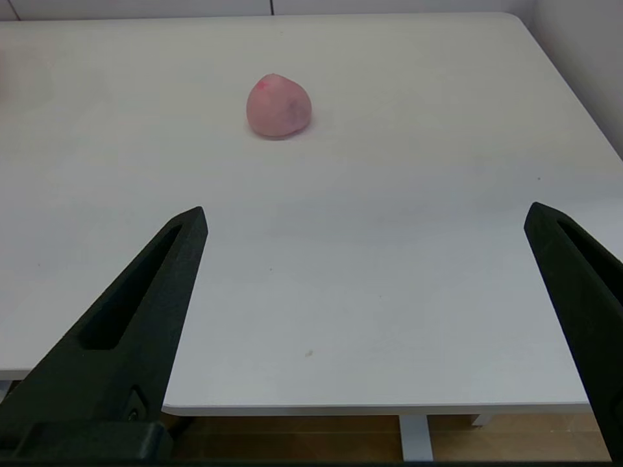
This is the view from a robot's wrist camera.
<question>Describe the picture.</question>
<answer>A wrist or gripper camera looks past two dark gripper fingers at a white tabletop with a small, rounded pinkish object on it.</answer>
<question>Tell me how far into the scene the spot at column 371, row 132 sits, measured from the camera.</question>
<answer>Approx. 42.5 cm.</answer>
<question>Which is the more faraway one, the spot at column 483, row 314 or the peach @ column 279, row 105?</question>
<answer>The peach @ column 279, row 105.</answer>
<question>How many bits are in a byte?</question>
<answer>Eight bits</answer>
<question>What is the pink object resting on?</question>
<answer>The white tabletop</answer>
